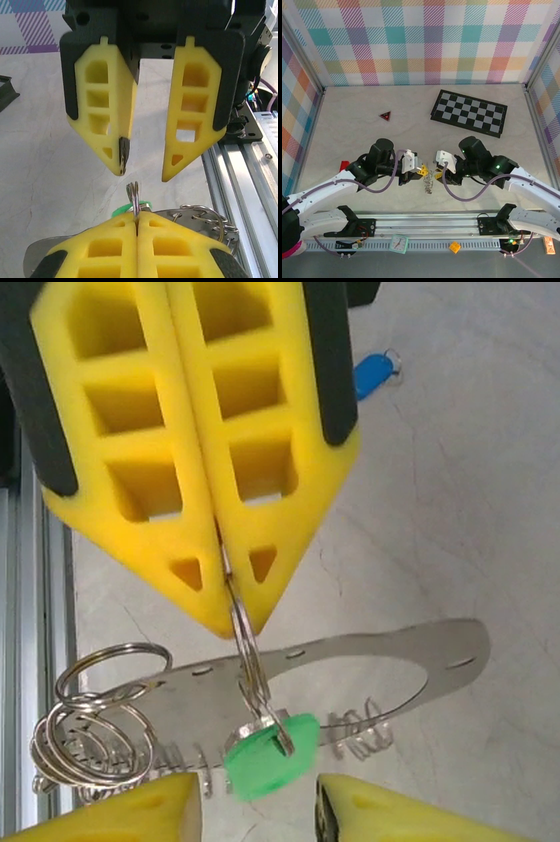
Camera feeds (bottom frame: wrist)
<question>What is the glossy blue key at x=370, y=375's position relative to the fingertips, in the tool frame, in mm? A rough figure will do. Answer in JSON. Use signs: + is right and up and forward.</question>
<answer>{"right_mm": 83, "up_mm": 55, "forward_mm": 334}</answer>
